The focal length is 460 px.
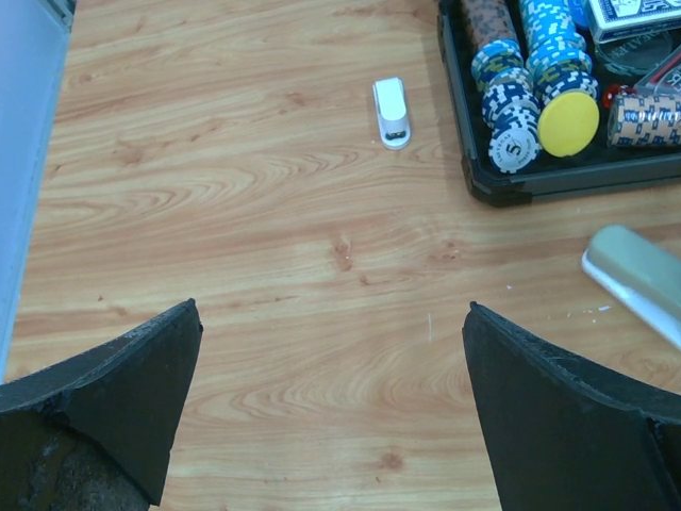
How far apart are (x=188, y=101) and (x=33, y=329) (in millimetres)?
277

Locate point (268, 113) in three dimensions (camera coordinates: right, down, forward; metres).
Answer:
(-0.074, -0.146, 0.473)

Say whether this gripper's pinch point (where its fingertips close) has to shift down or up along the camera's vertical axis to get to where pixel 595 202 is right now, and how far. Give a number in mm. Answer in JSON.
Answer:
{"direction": "up", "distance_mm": 62}

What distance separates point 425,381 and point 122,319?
27.2 centimetres

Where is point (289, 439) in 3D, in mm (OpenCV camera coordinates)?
(-39, 141, 351)

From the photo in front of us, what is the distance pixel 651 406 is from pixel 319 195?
37.0cm

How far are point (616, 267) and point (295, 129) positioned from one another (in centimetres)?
30.7

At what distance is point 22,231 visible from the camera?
49.4cm

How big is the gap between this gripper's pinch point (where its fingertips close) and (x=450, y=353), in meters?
0.232

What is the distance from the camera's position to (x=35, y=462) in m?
0.066

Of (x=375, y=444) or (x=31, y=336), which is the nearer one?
(x=375, y=444)

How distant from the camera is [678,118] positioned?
0.335 meters

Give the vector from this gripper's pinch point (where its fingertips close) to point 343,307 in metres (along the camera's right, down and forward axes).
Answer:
(0.005, 0.024, 0.234)

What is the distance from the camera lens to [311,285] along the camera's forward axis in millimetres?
395

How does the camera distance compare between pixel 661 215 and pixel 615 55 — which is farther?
pixel 615 55

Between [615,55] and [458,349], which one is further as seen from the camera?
[615,55]

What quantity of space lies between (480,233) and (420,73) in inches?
7.16

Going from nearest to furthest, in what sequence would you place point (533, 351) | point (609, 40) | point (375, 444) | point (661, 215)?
point (533, 351), point (375, 444), point (661, 215), point (609, 40)

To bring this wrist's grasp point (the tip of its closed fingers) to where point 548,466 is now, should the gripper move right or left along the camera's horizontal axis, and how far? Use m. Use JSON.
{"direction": "right", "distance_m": 0.045}

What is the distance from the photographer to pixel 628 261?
30.3cm

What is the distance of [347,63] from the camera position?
0.480m

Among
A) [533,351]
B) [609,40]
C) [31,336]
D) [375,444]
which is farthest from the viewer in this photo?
[31,336]

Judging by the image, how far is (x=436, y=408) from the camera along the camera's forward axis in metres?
0.343

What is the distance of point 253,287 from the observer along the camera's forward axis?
40.4 cm

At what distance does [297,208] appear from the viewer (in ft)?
1.399

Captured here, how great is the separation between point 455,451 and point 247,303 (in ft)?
0.670

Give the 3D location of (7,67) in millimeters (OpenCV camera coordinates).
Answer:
(-387, -219, 527)
